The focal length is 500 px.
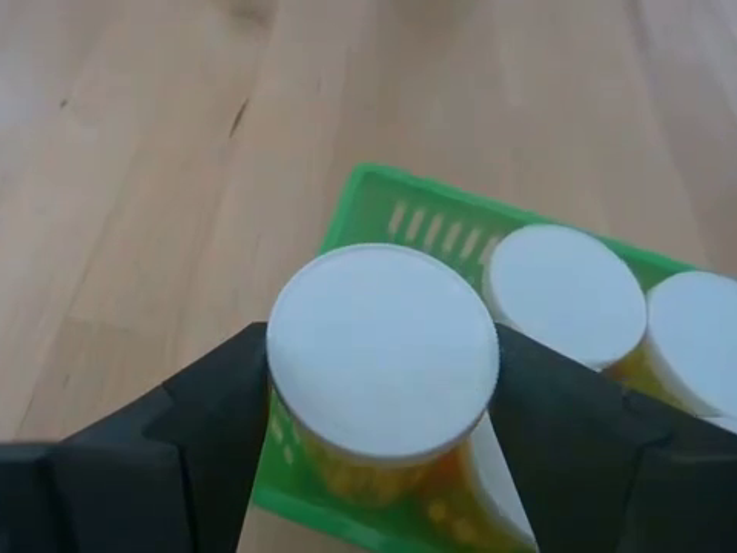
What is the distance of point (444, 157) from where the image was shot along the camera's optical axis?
10.23 inches

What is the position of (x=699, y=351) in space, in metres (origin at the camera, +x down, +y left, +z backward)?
(0.020, -0.088, -0.141)

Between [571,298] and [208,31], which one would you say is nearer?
[571,298]

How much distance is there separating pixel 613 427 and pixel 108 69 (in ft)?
0.927

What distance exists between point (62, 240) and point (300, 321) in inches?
6.05

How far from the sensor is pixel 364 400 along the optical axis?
90 millimetres

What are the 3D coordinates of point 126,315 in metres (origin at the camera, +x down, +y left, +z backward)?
(0.015, 0.094, -0.185)

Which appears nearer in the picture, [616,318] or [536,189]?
[616,318]

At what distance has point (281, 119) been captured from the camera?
0.836 feet

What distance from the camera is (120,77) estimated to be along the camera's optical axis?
25.1 cm

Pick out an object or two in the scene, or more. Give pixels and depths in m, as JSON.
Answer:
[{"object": "white cap", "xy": [381, 352], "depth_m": 0.095}]

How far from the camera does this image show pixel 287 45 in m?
0.287

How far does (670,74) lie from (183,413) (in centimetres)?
37.4

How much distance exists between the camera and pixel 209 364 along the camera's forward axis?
0.268 feet

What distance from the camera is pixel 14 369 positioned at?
16.7 centimetres

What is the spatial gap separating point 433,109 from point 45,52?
8.36 inches

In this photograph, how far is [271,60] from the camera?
277mm

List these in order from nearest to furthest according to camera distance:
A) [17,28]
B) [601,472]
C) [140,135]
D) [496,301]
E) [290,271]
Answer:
1. [601,472]
2. [496,301]
3. [290,271]
4. [140,135]
5. [17,28]
